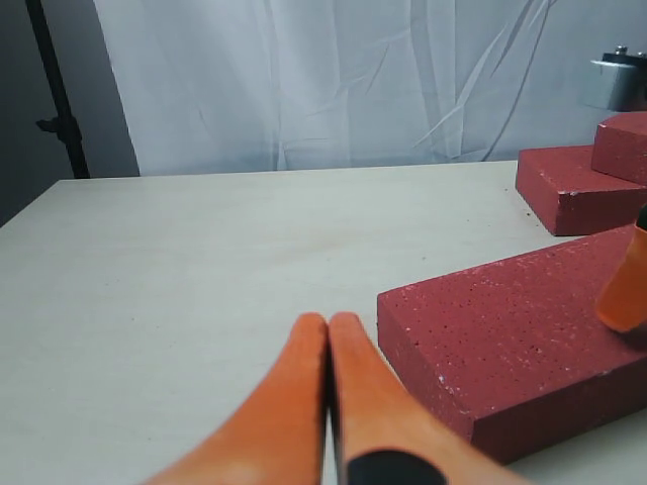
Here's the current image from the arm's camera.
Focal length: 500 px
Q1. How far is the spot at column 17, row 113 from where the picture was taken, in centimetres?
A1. 74.3 centimetres

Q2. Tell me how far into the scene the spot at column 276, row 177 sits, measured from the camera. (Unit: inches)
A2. 27.5 inches

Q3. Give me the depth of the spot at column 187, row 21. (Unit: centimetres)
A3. 66.6 centimetres

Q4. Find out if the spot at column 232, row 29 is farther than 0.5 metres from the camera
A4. Yes

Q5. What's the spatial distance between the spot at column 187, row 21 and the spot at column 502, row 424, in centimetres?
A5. 61.0 centimetres

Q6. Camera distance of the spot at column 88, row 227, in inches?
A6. 23.3 inches

